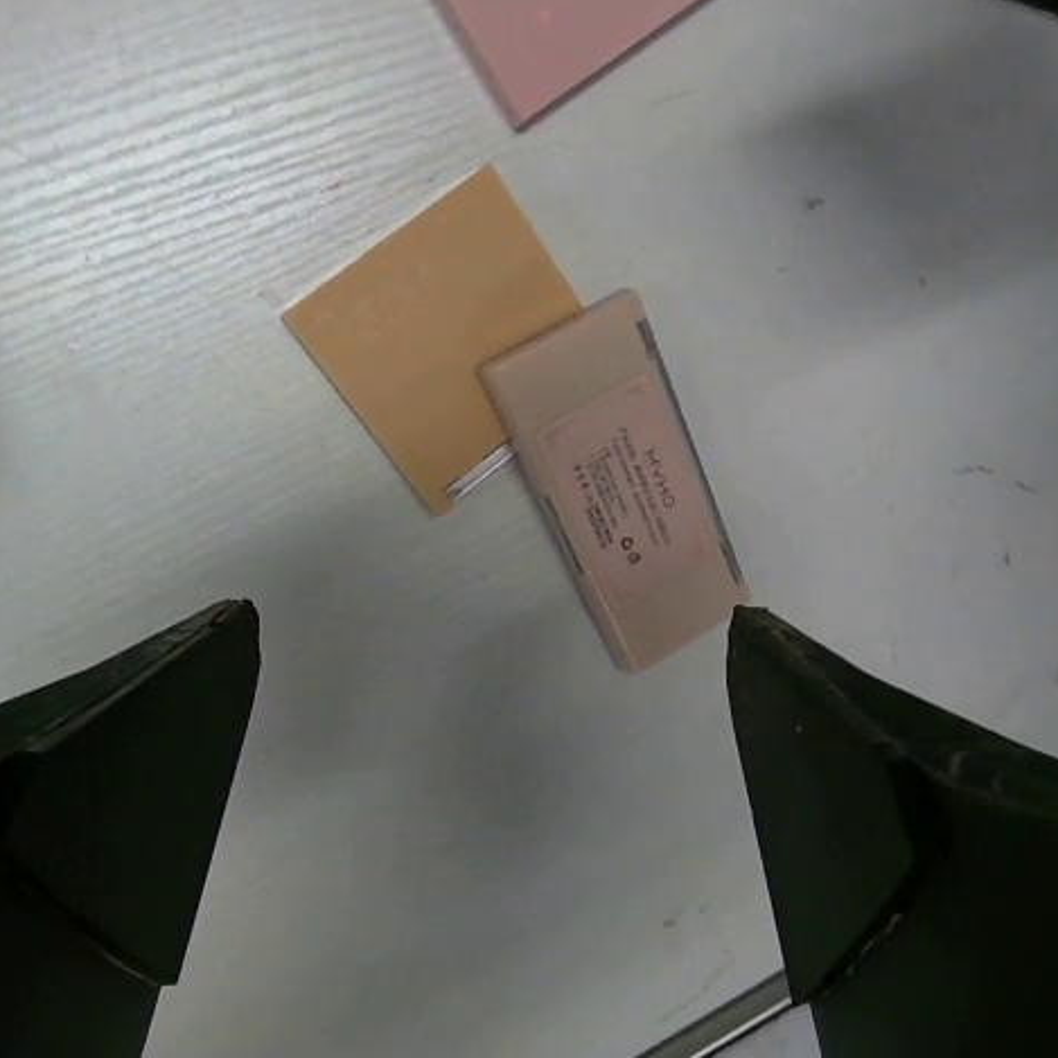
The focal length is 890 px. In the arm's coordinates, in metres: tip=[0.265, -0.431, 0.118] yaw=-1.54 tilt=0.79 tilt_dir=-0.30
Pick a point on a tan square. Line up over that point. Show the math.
Tan square: pixel (463, 285)
Going straight down, the gripper lands at: (386, 530)
Gap right in the picture ≈ 0.020 m
Gap up in the picture ≈ 0.065 m
Picture right, in the arm's axes = (cos(yaw), sin(yaw)) = (cos(-1.54), sin(-1.54)) = (0.031, -1.000)
Picture up, in the arm's axes = (-sin(yaw), cos(yaw)) = (1.000, 0.031)
Move = gap right · picture right + gap up · picture up = 0.020 · (0.031, -1.000) + 0.065 · (1.000, 0.031) = (0.066, -0.018) m
Target = tip + move = (0.265, -0.431) + (0.066, -0.018) = (0.331, -0.449) m
Length of the move = √(0.066² + (-0.018)²) = 0.068 m
Lined up to begin with (within 0.02 m)? 0.068 ≥ 0.02, so no
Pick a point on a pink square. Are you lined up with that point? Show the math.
Pink square: pixel (544, 32)
Going straight down, the gripper lands at: (386, 530)
Gap right in the picture ≈ 0.042 m
Gap up in the picture ≈ 0.131 m
Picture right, in the arm's axes = (cos(yaw), sin(yaw)) = (cos(-1.54), sin(-1.54)) = (0.031, -1.000)
Picture up, in the arm's axes = (-sin(yaw), cos(yaw)) = (1.000, 0.031)
Move = gap right · picture right + gap up · picture up = 0.042 · (0.031, -1.000) + 0.131 · (1.000, 0.031) = (0.132, -0.038) m
Target = tip + move = (0.265, -0.431) + (0.132, -0.038) = (0.397, -0.469) m
Length of the move = √(0.132² + (-0.038)²) = 0.137 m
Lined up (within 0.02 m)? 0.137 ≥ 0.02, so no
